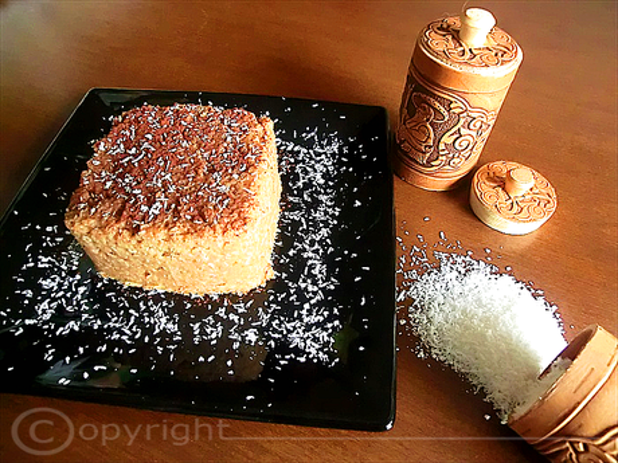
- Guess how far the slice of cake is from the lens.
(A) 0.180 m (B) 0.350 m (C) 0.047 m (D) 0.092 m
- B
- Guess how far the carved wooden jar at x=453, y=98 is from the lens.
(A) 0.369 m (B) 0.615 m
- A
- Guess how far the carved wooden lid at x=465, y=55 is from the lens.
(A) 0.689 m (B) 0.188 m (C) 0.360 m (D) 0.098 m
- C
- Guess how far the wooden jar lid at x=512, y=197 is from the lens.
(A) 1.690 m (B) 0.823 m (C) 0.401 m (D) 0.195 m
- C
